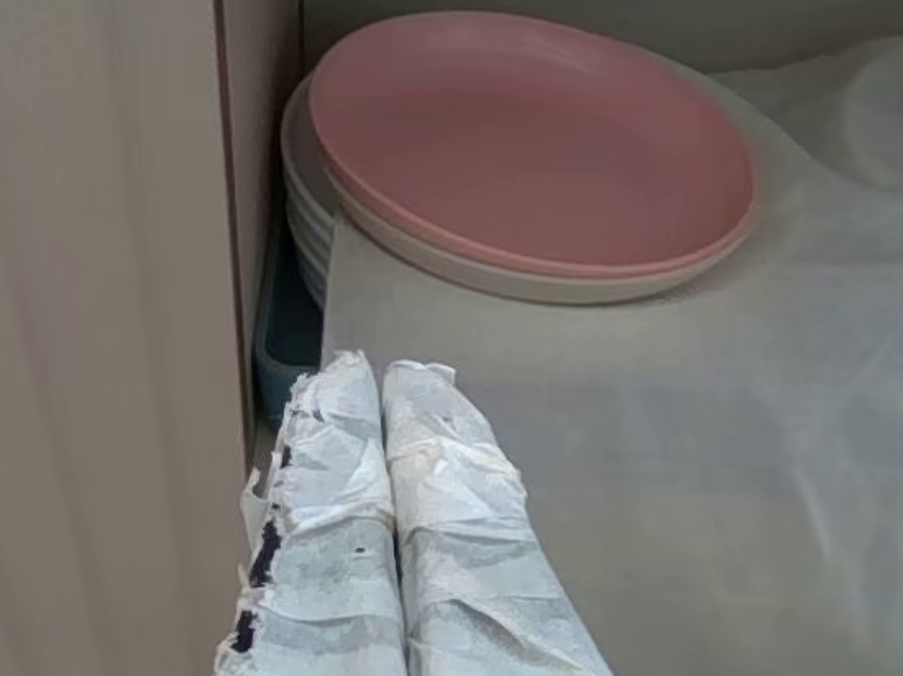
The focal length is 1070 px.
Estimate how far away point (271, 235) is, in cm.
47.1
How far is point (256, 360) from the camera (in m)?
0.433
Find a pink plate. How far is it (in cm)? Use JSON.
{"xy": [526, 138], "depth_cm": 51.5}
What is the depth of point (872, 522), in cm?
44.9
